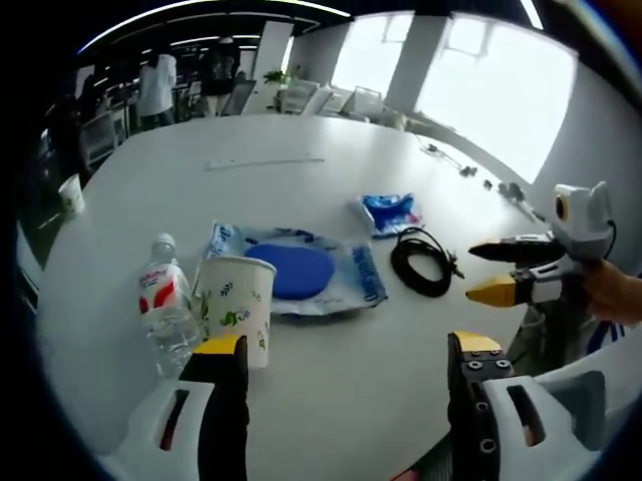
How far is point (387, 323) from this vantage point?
0.758 feet

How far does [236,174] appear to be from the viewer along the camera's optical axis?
0.379 m

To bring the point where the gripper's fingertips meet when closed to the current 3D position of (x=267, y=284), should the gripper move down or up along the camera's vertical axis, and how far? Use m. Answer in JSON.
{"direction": "up", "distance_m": 0.022}

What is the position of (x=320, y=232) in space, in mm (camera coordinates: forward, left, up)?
(312, 31, 21)

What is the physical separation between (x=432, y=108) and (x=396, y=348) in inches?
112.31

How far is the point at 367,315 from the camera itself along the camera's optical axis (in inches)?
9.17

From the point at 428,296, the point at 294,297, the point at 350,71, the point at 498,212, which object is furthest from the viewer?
the point at 350,71

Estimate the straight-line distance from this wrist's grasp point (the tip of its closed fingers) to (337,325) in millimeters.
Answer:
97

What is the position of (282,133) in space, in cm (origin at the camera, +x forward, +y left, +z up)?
(62.8, 20.0, 38.5)

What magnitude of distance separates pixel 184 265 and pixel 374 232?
27.9 cm

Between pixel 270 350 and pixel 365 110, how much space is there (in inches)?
96.12

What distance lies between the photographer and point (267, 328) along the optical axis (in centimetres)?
15.2

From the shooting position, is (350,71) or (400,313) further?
(350,71)

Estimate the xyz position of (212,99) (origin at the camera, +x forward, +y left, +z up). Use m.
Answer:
(1.665, 1.492, 1.703)

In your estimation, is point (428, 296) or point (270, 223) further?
point (270, 223)

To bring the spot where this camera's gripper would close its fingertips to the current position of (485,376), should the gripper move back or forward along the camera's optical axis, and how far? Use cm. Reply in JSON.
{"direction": "back", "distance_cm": 6.2}

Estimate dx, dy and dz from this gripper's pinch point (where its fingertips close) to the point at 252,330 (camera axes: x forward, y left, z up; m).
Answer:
(0.011, 0.061, -0.009)

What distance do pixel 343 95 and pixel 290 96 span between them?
0.968m

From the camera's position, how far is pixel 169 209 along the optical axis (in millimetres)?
265

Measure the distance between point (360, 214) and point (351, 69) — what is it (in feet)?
13.756

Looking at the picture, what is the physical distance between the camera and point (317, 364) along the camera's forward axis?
0.180 metres

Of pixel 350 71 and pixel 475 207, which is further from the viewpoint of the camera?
pixel 350 71

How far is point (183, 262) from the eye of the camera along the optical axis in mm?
213

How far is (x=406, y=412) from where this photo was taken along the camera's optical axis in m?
0.156

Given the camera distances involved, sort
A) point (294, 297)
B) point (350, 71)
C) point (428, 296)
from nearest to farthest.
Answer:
point (294, 297), point (428, 296), point (350, 71)

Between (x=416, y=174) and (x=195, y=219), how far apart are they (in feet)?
2.044

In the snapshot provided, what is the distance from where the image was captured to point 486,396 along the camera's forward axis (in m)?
0.051
